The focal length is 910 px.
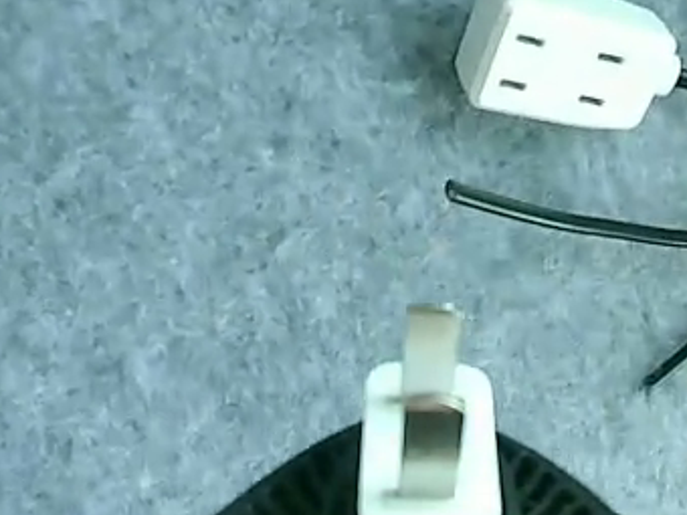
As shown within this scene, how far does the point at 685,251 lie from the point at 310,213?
0.108 metres

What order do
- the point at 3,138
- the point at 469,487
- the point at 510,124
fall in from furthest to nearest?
the point at 510,124 → the point at 3,138 → the point at 469,487

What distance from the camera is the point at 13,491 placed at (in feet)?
0.699

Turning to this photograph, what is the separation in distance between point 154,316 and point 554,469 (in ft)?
0.420

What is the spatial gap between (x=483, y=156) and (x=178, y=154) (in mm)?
76

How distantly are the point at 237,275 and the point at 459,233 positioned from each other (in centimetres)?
5.7

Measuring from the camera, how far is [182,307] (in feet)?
0.722

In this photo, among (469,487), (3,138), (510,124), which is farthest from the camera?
(510,124)

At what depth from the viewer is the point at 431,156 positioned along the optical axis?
0.765 feet

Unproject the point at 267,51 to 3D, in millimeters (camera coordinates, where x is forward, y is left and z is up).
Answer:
(224, 18, 49)

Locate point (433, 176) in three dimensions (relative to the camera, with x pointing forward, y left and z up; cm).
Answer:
(23.3, -2.3, 2.1)

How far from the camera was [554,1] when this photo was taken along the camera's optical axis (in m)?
0.210

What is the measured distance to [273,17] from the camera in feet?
0.736

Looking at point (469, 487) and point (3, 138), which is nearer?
point (469, 487)

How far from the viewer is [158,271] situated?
219 millimetres

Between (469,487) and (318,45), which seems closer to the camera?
(469,487)

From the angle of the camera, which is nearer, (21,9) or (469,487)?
(469,487)

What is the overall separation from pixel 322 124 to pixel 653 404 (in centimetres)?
12.0

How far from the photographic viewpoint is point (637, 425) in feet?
0.809

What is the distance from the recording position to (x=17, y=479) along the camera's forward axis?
0.213 metres

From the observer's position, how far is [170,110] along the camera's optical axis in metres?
0.219

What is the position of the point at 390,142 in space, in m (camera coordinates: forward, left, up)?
(0.231, -0.012, 0.029)

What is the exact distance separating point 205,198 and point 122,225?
19mm
